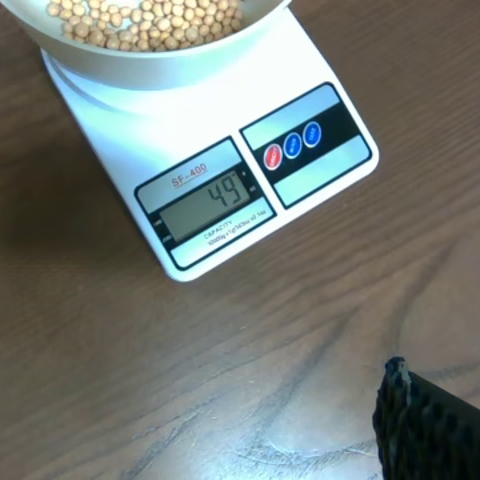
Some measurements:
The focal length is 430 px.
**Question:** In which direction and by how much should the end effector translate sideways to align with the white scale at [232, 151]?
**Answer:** 3.3 cm right

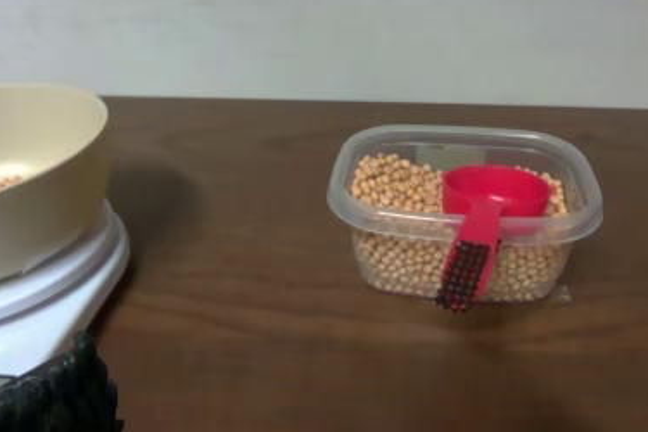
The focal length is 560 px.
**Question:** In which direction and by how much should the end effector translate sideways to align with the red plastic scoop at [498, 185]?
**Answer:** 7.6 cm right

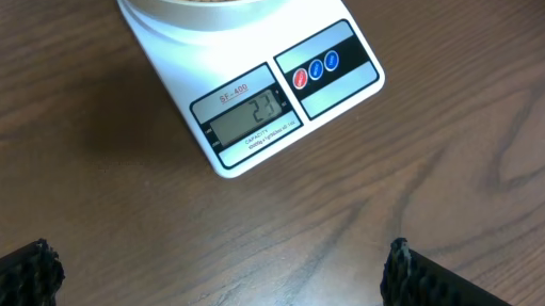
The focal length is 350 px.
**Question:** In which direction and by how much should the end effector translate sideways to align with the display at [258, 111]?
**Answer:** 2.5 cm right

